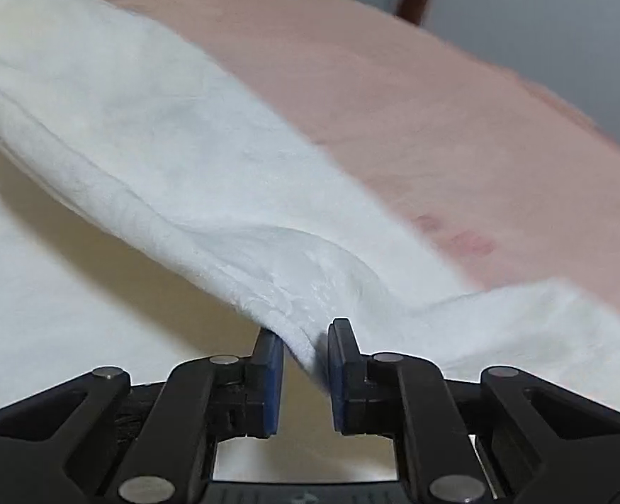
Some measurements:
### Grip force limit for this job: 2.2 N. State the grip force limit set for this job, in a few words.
2.2 N

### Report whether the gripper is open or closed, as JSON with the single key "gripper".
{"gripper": "open"}

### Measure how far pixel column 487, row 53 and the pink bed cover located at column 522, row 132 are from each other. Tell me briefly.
Close to 107.5cm.

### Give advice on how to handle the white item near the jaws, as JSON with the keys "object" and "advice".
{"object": "white fabric", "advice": "Pinch the raised fold gently but firmly and lift slowly so it doesn't slip or snag."}

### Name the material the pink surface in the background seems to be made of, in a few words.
Woven fabric

